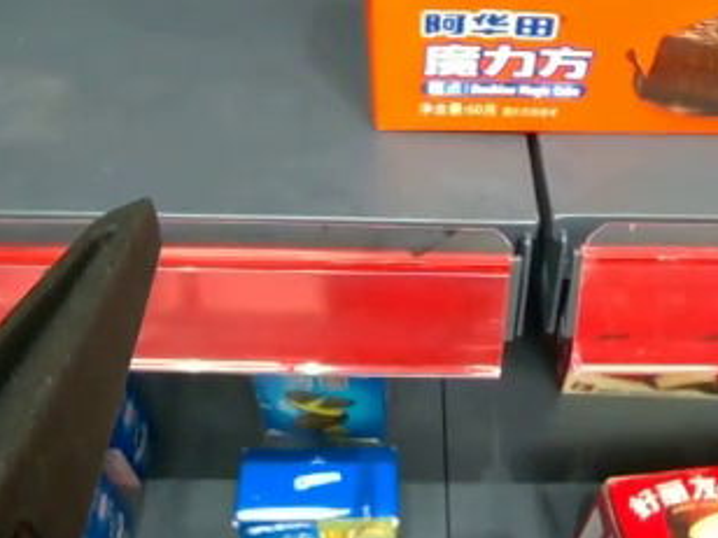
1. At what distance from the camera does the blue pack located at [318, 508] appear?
I'd estimate 47.7 cm.
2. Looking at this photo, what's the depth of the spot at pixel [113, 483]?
Approximately 55.2 cm.
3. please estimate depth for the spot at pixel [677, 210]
Maybe 21.8 cm.
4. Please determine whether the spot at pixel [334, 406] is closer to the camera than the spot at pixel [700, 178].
No.
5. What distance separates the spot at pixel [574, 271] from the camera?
Roughly 21.7 cm.
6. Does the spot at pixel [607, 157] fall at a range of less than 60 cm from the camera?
Yes.
